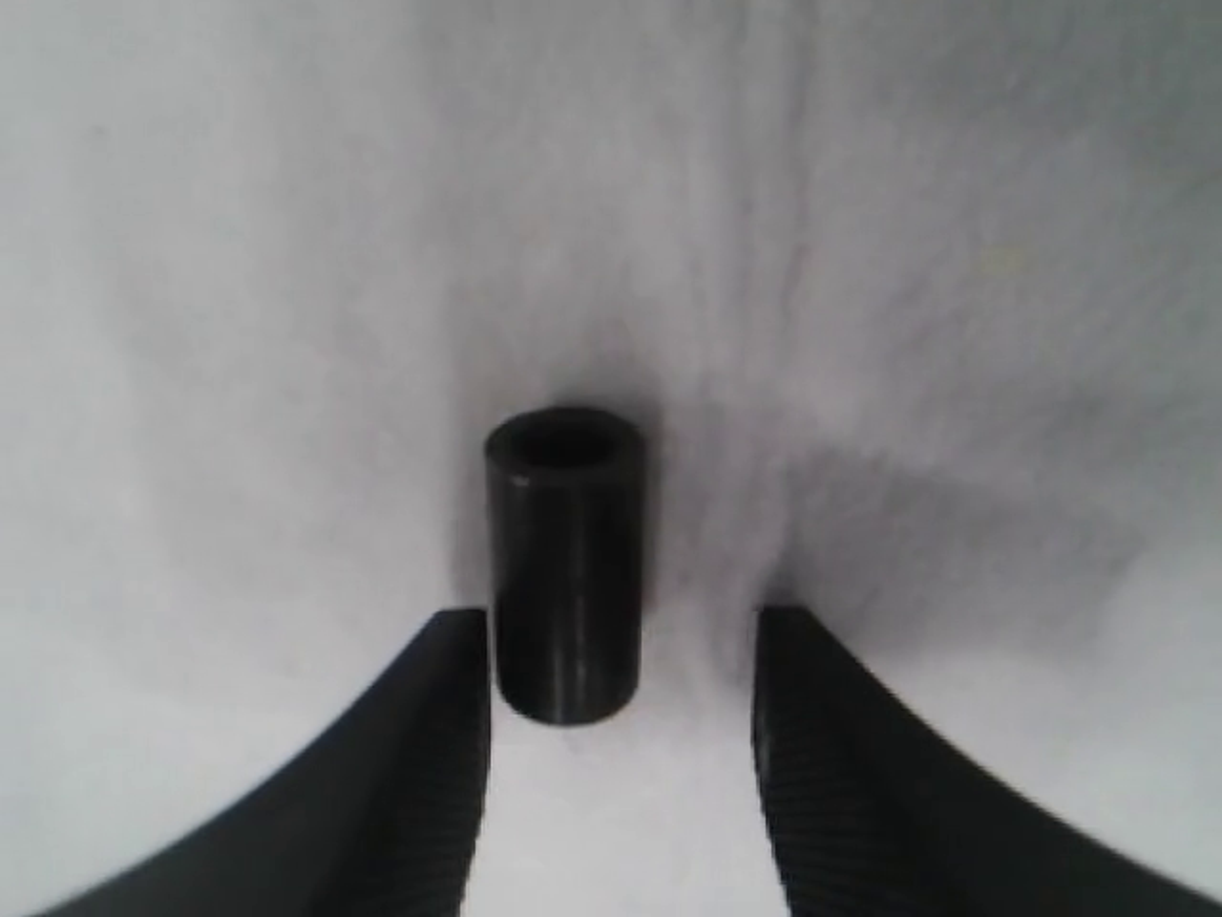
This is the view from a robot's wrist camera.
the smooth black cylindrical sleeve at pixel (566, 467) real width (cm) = 1.7
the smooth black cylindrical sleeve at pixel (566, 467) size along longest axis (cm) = 3.8
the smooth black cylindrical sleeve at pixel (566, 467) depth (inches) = 4.3
